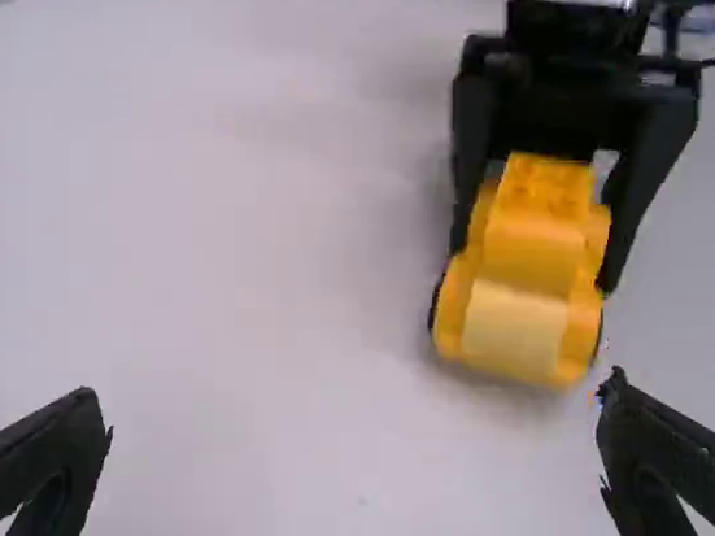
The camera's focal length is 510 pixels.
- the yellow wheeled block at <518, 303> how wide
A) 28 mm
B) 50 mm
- B) 50 mm
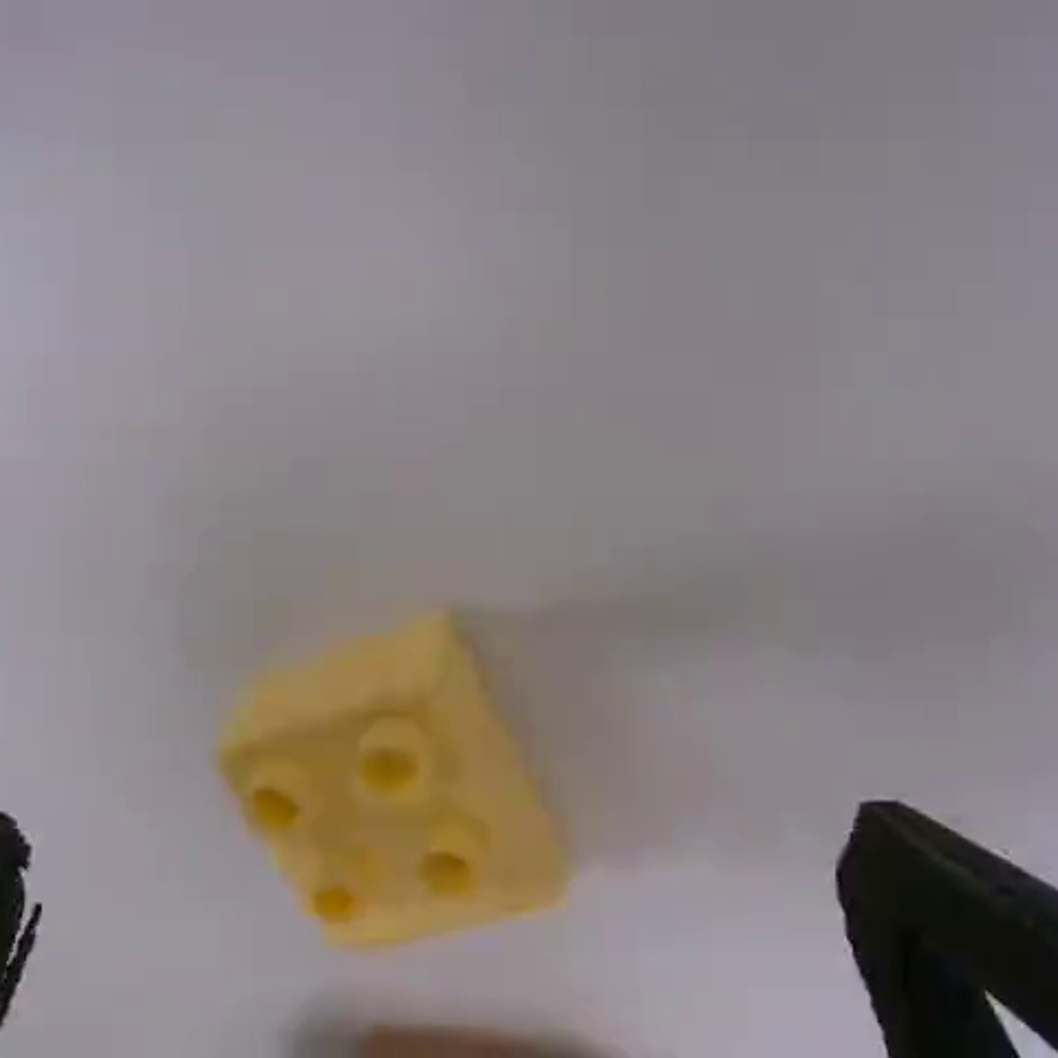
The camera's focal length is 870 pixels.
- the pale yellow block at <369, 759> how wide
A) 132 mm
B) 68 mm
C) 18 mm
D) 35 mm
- D) 35 mm
